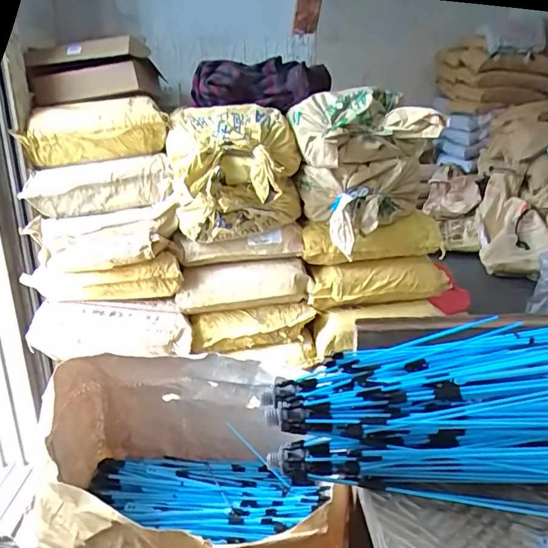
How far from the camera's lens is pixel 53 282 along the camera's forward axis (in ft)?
4.332

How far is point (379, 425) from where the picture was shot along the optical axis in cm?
36.9

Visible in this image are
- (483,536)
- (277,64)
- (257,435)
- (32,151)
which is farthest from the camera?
(277,64)

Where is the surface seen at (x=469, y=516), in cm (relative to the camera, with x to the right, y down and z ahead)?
(15.3, 18.9, 37.0)

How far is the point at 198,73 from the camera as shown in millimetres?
1366

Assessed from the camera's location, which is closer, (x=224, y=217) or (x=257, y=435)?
(x=257, y=435)

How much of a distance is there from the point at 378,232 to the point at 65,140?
0.902m

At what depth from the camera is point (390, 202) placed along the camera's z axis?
53.53 inches

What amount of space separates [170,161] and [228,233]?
0.822 feet

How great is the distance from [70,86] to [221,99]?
40.7cm

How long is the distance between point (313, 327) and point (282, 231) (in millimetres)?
370

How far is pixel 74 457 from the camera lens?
0.716 meters

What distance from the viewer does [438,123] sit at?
119.9 cm

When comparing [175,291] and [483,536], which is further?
[175,291]

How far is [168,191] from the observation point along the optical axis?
1.296 meters

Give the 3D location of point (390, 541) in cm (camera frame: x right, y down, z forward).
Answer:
(8.6, 19.7, 35.0)

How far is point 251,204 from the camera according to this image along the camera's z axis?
1.267 metres

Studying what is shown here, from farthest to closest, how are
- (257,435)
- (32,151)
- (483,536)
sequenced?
(32,151) > (257,435) > (483,536)

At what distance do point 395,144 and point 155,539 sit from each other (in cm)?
112.2

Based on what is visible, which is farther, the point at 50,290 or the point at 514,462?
the point at 50,290

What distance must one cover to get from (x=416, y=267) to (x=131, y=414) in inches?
38.50

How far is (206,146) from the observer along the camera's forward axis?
125.4 cm

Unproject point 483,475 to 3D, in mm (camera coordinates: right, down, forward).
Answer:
(169, 162, 381)
